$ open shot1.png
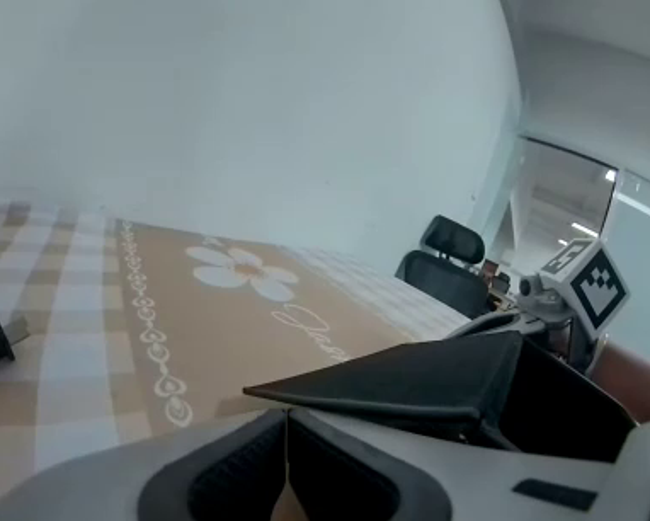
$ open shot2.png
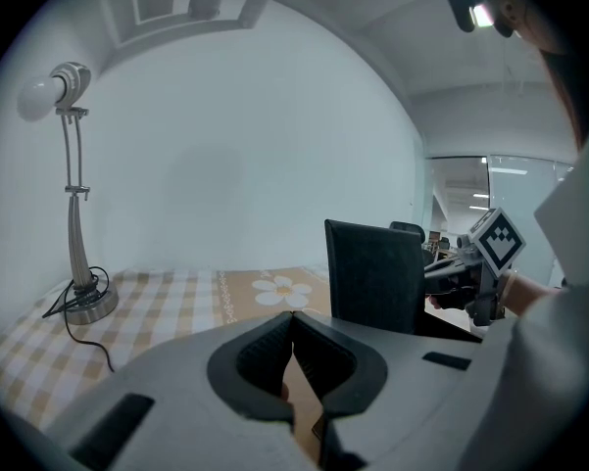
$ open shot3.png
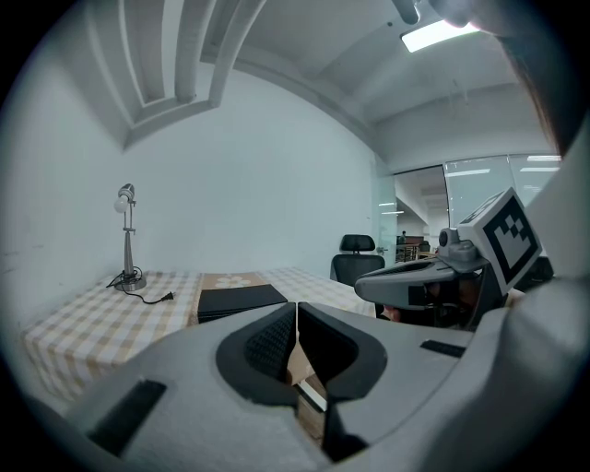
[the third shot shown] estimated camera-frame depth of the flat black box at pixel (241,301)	11in
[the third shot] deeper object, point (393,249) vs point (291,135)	point (393,249)
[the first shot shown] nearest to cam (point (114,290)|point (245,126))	point (114,290)
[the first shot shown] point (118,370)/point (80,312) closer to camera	point (118,370)
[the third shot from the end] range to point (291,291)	14in
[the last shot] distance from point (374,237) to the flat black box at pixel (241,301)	75in
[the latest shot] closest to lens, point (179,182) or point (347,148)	point (179,182)
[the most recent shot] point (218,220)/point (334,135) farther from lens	point (334,135)
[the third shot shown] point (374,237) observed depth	69in
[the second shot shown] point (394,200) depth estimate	43in
